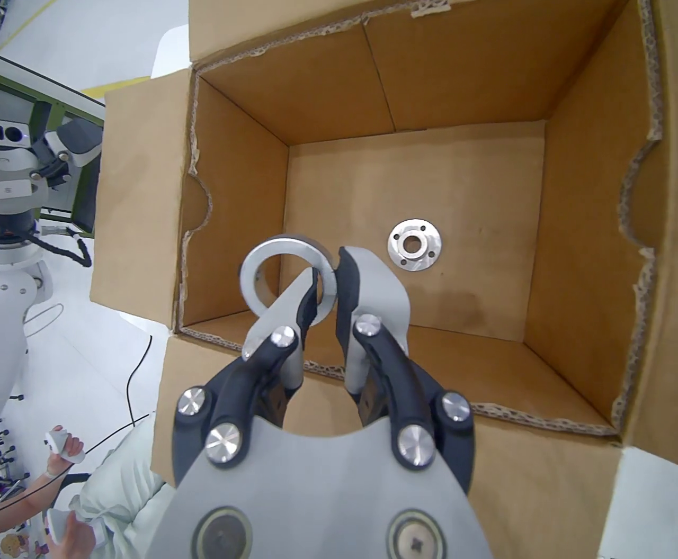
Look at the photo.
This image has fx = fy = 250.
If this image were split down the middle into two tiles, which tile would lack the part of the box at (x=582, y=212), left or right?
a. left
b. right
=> a. left
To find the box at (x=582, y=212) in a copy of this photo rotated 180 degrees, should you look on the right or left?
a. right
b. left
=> b. left
